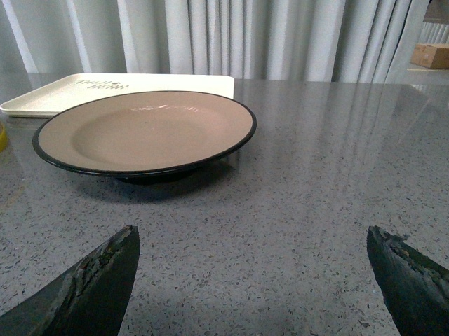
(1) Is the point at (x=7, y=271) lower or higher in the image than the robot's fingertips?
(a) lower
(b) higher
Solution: (a)
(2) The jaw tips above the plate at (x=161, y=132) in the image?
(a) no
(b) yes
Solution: (a)
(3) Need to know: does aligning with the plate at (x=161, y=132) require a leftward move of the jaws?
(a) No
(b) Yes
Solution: (b)
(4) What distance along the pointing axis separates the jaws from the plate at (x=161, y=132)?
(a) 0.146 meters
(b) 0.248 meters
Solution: (b)
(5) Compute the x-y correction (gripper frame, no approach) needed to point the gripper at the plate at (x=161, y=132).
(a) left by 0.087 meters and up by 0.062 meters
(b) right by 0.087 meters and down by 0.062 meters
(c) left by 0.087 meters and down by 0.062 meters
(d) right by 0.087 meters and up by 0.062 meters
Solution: (c)
